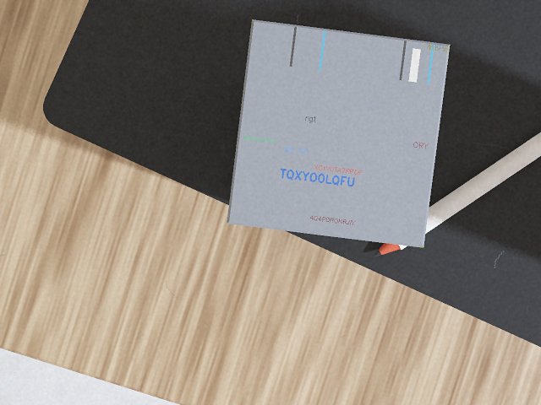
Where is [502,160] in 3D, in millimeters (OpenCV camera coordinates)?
(132, -24, 501)

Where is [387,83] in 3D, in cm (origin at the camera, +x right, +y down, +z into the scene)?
(4.1, -4.2, 30.9)

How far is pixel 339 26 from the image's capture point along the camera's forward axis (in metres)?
0.507

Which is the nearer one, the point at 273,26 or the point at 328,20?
the point at 273,26

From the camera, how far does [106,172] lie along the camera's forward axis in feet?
1.670

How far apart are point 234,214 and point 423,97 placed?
0.078m

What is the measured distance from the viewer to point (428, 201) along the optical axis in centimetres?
31.1

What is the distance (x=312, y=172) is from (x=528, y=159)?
0.231 meters

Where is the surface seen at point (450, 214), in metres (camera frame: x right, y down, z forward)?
(0.102, 0.007, 0.501)

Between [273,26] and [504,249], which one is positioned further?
[504,249]

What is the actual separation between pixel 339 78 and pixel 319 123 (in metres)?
0.017

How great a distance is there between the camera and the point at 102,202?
510 mm

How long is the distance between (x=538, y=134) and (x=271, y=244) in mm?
165

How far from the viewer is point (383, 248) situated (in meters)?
0.503

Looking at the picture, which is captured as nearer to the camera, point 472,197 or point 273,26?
point 273,26

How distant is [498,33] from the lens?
0.508 metres

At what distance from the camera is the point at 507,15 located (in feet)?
1.666

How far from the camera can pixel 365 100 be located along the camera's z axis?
31.0cm

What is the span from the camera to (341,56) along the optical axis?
309 mm

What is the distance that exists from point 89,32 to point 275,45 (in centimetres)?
22.8
